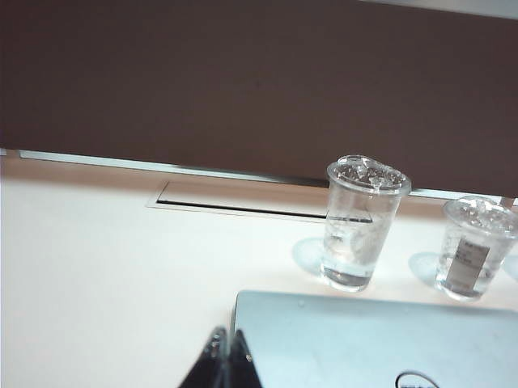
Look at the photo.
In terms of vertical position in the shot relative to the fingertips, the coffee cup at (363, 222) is further up.
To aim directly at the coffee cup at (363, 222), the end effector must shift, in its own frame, down.
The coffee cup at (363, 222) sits 34.0 cm from the gripper's fingertips.
